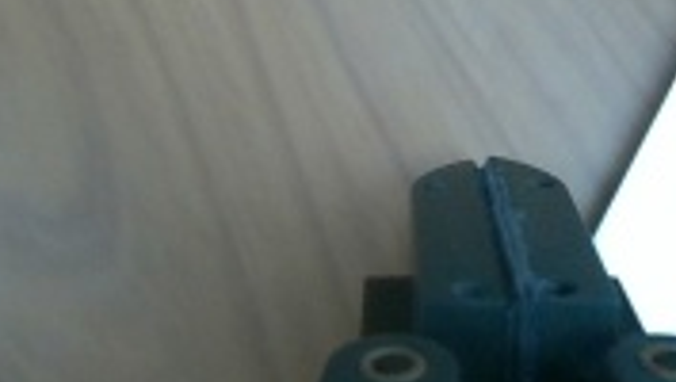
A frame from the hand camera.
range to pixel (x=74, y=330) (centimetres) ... 11.7
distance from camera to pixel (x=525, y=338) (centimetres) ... 7.3
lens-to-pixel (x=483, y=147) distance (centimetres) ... 11.3
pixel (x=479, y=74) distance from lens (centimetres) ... 11.4
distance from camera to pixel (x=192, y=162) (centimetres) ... 11.6
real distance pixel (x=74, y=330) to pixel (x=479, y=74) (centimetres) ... 6.6
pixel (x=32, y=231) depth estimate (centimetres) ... 11.8
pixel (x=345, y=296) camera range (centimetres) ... 11.4
